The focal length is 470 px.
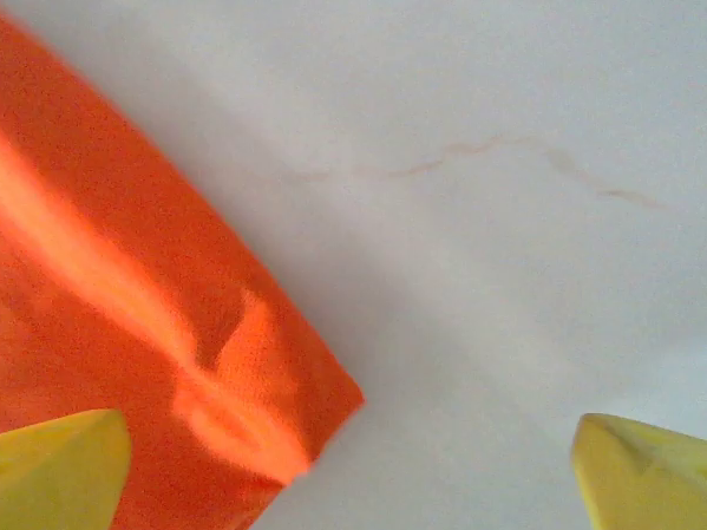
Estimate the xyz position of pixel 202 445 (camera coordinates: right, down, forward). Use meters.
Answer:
(-0.055, 0.066, 0.167)

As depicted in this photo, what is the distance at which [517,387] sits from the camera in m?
0.19

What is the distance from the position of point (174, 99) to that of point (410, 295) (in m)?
0.12

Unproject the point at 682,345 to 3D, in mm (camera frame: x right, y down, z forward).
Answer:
(133, 32, 188)

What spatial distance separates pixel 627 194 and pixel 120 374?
0.21 metres

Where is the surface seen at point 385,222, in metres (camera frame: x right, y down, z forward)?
(0.013, -0.017, 0.185)

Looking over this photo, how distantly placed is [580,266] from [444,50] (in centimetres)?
10.2

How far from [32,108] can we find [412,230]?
14.8 cm

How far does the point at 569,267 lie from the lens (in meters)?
0.19

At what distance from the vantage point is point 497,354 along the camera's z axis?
0.609 ft

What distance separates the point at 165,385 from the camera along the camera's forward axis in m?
0.17

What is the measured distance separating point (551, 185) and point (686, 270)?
2.55 inches

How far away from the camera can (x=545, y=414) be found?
0.19 meters

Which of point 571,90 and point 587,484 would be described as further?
point 571,90

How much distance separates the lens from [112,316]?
172 millimetres

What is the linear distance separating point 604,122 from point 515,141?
0.123 ft

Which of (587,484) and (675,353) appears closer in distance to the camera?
(587,484)

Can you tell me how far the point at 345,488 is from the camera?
18.3 centimetres

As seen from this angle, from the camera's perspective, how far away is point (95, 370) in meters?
0.17

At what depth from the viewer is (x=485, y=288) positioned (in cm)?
18.6

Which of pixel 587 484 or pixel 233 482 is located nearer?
pixel 587 484
